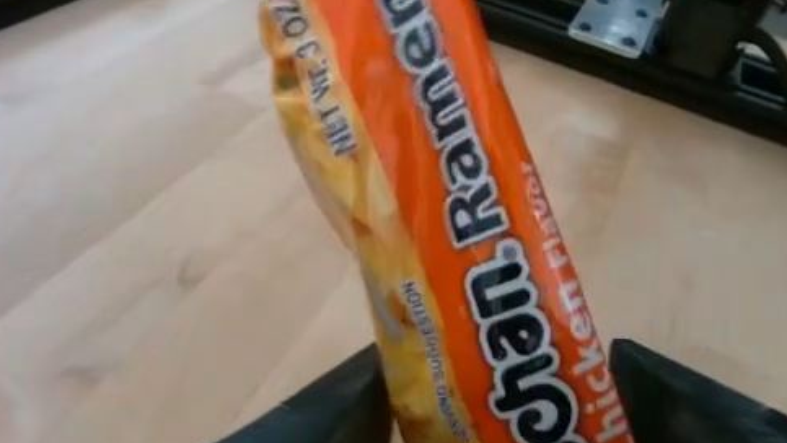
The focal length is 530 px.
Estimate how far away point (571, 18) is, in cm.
36.2
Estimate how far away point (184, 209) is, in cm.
22.5
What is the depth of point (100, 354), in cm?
17.9
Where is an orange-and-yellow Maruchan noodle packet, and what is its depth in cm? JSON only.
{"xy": [403, 129], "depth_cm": 7.5}
